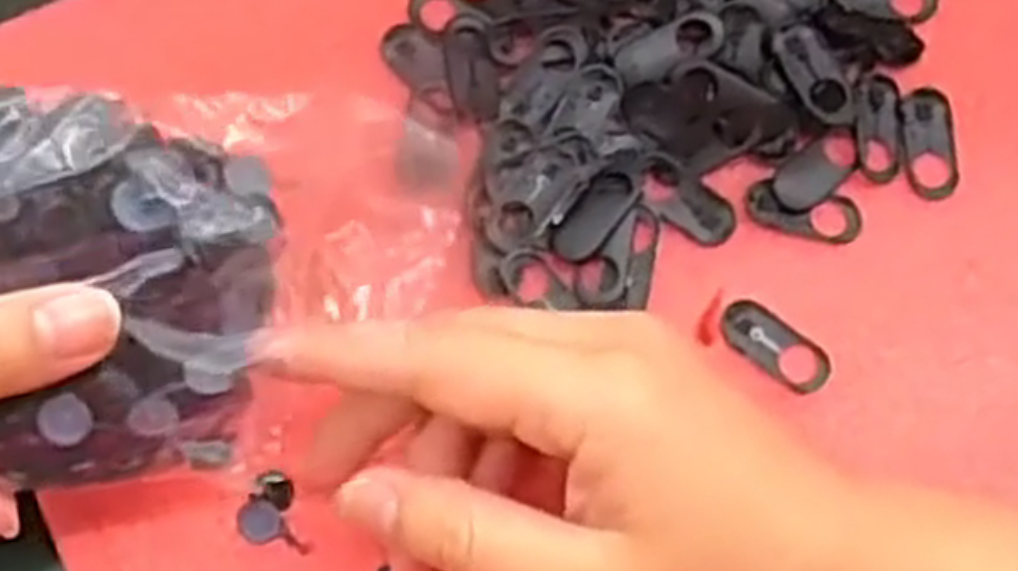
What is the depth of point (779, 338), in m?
0.340
